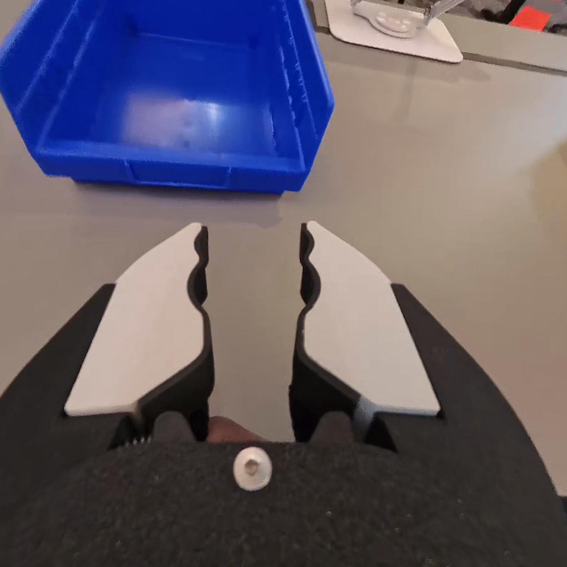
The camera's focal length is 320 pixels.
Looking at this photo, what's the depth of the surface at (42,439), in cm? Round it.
6 centimetres
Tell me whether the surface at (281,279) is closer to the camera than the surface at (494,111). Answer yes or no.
yes
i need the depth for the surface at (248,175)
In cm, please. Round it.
24 centimetres
